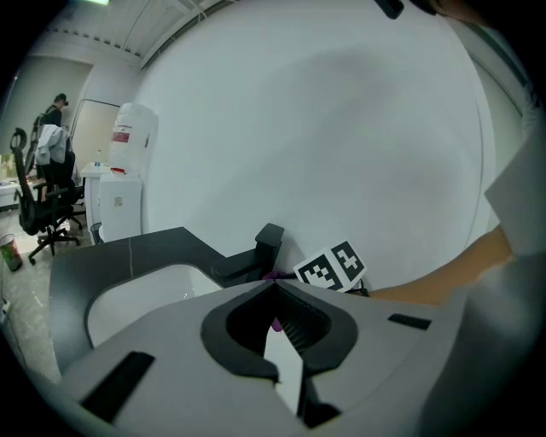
<question>At what distance from the camera does the faucet @ [256, 256] appear?</question>
<answer>Roughly 26.4 cm.</answer>
<question>What depth does the camera see the surface at [295, 110] at?</question>
<answer>Roughly 27.2 cm.</answer>
<question>Please tell me the depth of the surface at [200, 201] as seen from the camera.</question>
<answer>Roughly 42.8 cm.</answer>
<question>Between the surface at [225, 162] and the faucet @ [256, 256], what's the distance?</question>
<answer>Roughly 29.5 cm.</answer>
